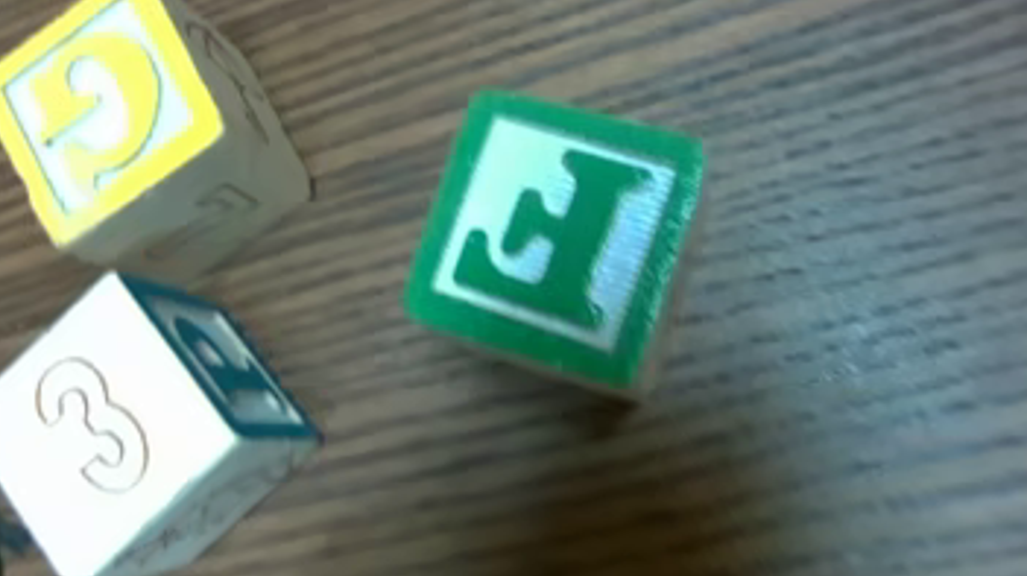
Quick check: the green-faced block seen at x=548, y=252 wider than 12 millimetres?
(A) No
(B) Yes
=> (B) Yes
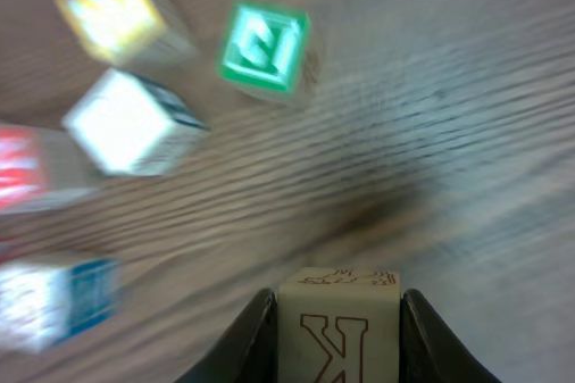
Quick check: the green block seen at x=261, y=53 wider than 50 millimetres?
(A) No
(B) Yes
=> (A) No
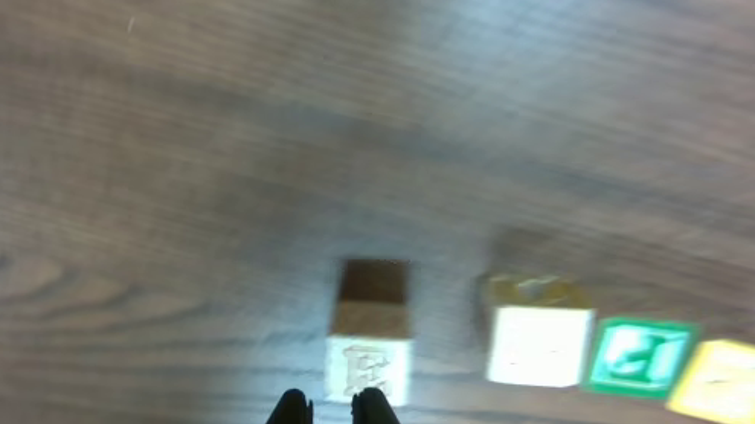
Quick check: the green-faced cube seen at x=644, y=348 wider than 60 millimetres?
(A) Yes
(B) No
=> (B) No
